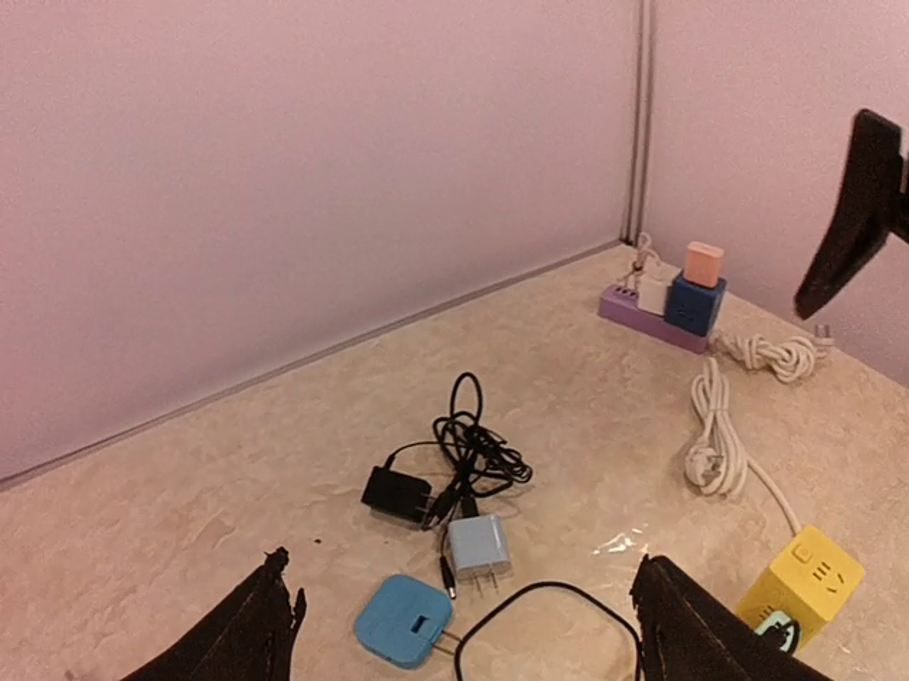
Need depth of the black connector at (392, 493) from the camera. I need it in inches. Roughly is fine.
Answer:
Roughly 16 inches.
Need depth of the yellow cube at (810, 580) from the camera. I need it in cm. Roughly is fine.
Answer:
Roughly 23 centimeters.
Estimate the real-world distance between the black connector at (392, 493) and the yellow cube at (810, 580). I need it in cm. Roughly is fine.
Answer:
Roughly 32 centimeters.
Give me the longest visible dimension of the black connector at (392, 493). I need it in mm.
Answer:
Roughly 54 millimeters.
